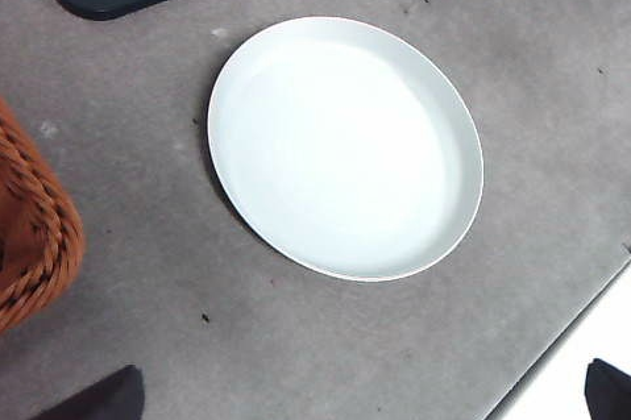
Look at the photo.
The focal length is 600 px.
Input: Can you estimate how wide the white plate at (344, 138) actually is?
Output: Approximately 18.8 centimeters.
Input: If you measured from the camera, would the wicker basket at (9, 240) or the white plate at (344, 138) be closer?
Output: The wicker basket is in front.
